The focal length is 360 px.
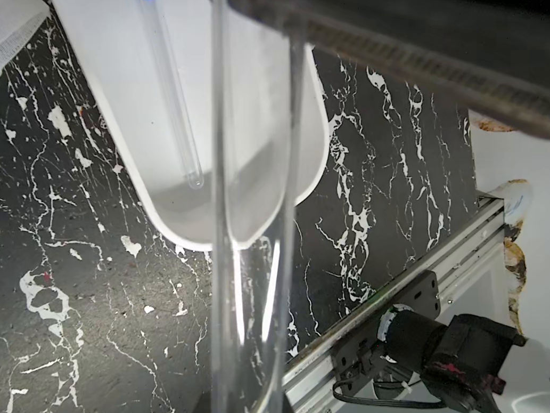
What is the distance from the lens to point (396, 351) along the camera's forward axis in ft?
1.43

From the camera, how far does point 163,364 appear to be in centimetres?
30.5

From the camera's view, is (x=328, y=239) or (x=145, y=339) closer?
(x=145, y=339)

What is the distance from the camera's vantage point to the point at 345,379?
43.1 cm

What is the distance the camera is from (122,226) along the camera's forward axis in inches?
10.72

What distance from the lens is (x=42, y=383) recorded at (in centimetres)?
25.0

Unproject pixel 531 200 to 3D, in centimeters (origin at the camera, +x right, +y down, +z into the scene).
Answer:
(39.8, -0.9, 59.8)

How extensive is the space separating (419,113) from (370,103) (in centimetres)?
9.1

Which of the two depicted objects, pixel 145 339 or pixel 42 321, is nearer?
pixel 42 321

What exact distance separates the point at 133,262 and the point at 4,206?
9.7 centimetres

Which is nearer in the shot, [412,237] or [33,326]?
[33,326]

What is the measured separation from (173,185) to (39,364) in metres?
0.16

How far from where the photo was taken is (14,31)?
205mm

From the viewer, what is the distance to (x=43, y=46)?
231 millimetres

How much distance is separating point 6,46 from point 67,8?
5.1cm

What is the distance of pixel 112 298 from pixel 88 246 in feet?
0.14

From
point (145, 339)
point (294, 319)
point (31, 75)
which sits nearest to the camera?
point (31, 75)

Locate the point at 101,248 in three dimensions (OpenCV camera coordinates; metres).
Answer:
(-0.135, 0.030, 0.265)

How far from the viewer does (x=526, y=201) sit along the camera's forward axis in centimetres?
60.4

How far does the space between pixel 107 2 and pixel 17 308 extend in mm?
213

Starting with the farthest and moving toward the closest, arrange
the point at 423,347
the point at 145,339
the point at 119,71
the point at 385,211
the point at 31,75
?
the point at 385,211
the point at 423,347
the point at 145,339
the point at 119,71
the point at 31,75

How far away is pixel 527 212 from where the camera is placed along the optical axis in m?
0.61

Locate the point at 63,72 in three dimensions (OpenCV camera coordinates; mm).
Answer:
(-149, -88, 239)
